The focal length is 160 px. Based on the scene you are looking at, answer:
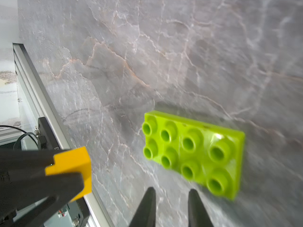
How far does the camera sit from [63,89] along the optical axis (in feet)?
0.786

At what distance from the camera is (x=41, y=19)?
253mm

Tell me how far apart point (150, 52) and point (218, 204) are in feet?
0.321

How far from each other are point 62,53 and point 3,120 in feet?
1.781

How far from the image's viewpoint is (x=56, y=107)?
283 mm

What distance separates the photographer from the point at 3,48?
0.440 metres

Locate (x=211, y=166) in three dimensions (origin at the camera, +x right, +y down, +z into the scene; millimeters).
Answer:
(32, 25, 79)

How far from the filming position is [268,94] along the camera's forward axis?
0.062m

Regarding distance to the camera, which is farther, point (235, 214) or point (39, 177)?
point (39, 177)

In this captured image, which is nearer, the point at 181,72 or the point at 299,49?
the point at 299,49

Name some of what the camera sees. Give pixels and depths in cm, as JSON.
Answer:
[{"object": "lime-green brick", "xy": [195, 154], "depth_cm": 8.5}]

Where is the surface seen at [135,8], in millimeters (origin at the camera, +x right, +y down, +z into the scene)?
(-10, -67, 108)

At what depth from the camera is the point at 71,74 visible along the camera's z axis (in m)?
0.212

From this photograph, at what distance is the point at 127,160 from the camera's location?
0.155 meters

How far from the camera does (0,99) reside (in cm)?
53.8

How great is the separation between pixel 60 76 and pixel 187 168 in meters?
0.226

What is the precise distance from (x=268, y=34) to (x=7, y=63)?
1.962 ft

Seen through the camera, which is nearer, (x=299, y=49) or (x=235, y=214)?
(x=299, y=49)
